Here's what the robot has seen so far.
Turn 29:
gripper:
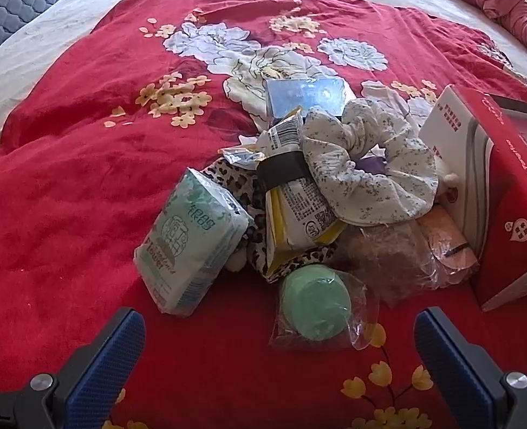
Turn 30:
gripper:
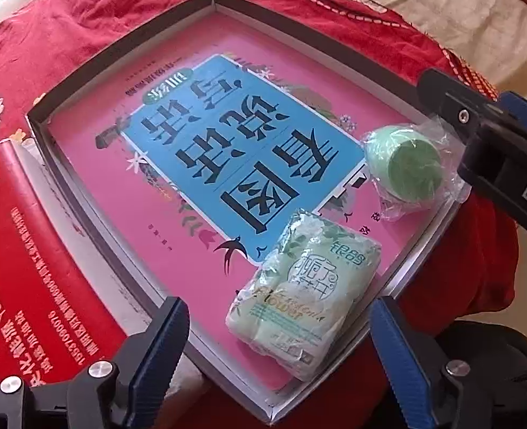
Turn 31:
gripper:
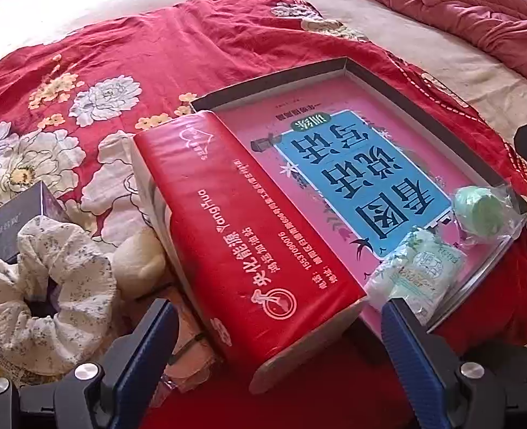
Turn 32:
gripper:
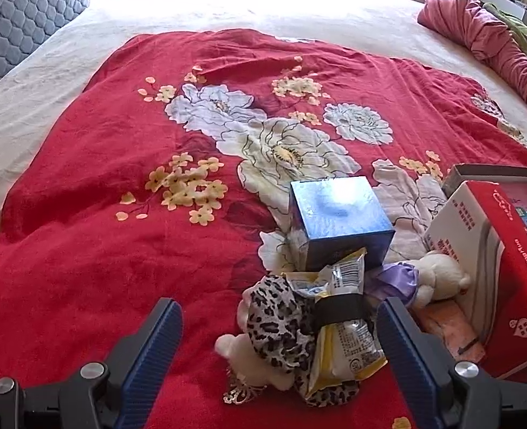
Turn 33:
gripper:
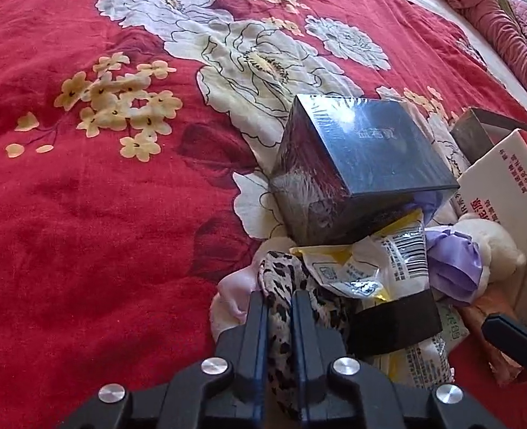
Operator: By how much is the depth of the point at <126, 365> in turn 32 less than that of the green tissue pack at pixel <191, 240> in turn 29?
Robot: 3.9 in.
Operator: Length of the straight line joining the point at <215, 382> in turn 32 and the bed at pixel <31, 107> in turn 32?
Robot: ~19.1 in.
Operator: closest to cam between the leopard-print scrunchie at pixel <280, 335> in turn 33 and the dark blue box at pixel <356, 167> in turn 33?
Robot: The leopard-print scrunchie.
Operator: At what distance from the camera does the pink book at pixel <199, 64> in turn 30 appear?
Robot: ~10.6 in.
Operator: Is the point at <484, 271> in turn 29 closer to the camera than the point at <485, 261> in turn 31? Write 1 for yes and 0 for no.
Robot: 1
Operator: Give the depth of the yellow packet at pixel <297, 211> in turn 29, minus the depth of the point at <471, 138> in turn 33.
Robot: -3.5 in.
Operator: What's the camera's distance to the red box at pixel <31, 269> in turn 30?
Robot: ~4.6 in.
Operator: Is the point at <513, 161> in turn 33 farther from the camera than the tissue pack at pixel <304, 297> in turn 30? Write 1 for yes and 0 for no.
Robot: 1
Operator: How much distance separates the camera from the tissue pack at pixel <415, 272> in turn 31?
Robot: ~8.5 in.
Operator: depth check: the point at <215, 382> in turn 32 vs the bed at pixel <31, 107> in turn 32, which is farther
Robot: The bed at pixel <31, 107> in turn 32.
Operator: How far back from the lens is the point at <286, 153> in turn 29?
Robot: ~8.0 in.
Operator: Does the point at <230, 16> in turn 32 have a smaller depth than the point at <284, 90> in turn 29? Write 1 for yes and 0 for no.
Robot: 0
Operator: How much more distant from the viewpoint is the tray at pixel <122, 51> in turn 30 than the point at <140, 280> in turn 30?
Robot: ~3.0 in.
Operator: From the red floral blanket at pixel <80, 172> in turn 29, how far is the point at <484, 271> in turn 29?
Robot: ~13.4 in.
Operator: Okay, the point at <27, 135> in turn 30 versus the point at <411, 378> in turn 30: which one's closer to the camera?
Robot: The point at <411, 378> in turn 30.
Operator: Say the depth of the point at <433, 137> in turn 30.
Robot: ~7.0 in.
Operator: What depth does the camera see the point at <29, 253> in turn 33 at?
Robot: ~5.0 in.
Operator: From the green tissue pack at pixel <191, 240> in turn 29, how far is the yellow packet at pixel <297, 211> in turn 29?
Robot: ~2.5 in.
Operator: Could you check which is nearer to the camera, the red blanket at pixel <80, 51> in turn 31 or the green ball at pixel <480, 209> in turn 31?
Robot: The green ball.
